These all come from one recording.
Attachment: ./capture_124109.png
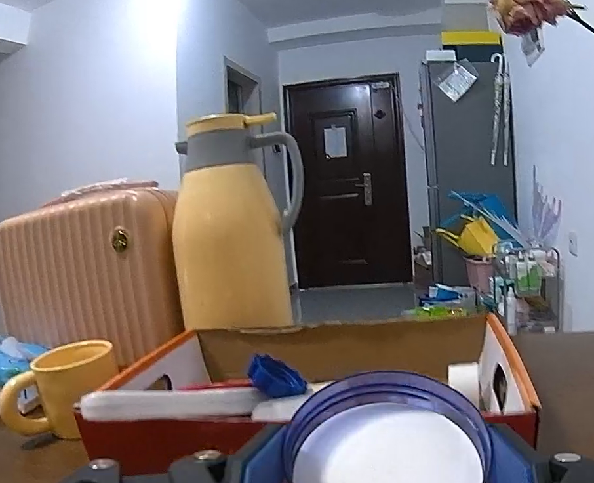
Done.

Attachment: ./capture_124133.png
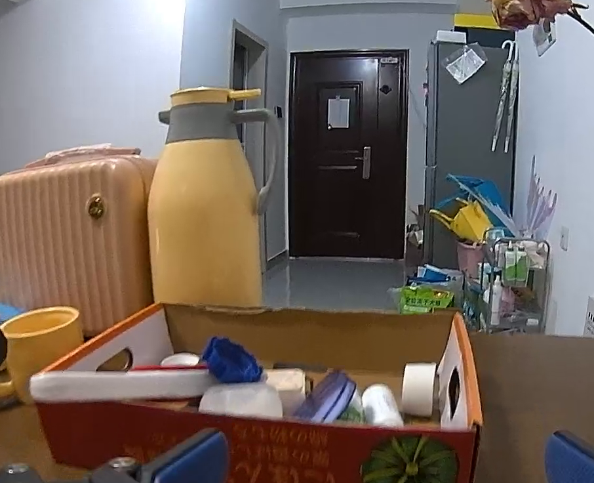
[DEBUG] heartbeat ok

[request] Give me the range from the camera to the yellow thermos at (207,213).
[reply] Approximately 0.56 metres.
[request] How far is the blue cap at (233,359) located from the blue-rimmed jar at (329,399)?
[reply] About 0.11 metres apart.
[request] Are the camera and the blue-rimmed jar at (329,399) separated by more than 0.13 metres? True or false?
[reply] true
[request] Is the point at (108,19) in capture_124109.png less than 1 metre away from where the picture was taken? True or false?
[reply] false
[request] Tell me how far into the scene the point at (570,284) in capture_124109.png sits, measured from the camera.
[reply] Roughly 1.74 metres from the viewpoint.
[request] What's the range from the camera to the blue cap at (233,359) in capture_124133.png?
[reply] The depth is 0.41 metres.
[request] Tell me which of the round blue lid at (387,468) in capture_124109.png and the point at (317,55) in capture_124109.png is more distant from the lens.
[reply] The point at (317,55) in capture_124109.png is further away.
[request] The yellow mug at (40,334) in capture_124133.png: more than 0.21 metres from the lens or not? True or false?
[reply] true
